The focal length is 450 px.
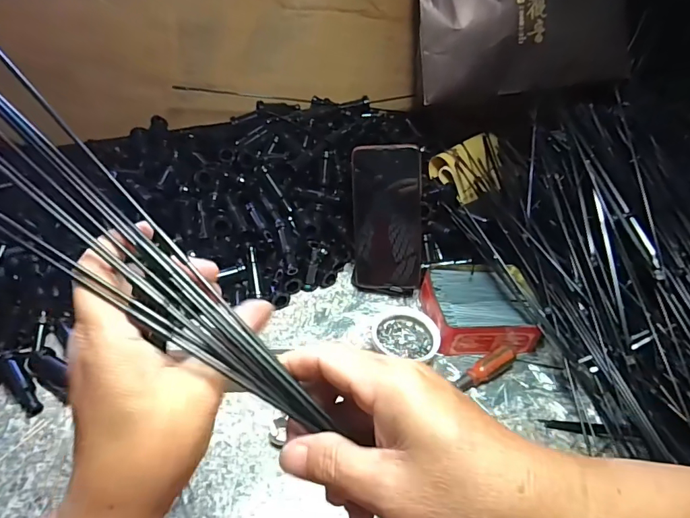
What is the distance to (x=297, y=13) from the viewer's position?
2.093ft

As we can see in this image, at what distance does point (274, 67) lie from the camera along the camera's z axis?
67.5cm

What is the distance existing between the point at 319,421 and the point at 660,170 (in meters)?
0.505

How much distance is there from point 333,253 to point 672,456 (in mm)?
405

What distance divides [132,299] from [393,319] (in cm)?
34.8

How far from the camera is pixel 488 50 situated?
603 millimetres

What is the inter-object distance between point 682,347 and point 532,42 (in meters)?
0.414

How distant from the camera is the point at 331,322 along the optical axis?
0.526m

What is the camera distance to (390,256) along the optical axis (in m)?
1.084

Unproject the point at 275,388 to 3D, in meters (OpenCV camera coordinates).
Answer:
(-0.033, 0.061, 0.212)

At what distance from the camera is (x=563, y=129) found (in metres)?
0.563

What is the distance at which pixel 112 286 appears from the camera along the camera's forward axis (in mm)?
209

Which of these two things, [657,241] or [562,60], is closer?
[657,241]

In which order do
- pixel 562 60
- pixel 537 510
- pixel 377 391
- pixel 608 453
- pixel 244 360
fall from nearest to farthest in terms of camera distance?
pixel 537 510 < pixel 377 391 < pixel 244 360 < pixel 608 453 < pixel 562 60

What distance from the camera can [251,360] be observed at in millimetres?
215

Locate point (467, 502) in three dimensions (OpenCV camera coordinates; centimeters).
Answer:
(4.2, 8.4, 15.5)

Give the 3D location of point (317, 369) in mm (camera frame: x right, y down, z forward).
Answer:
(-12, 50, 205)

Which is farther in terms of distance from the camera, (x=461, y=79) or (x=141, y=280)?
(x=461, y=79)

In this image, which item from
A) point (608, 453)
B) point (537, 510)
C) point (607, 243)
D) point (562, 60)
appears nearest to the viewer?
point (537, 510)

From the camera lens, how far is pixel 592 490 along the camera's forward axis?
16.2 cm

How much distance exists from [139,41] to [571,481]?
29.92 inches

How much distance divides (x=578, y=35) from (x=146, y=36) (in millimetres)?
607

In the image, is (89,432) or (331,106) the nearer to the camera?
(89,432)
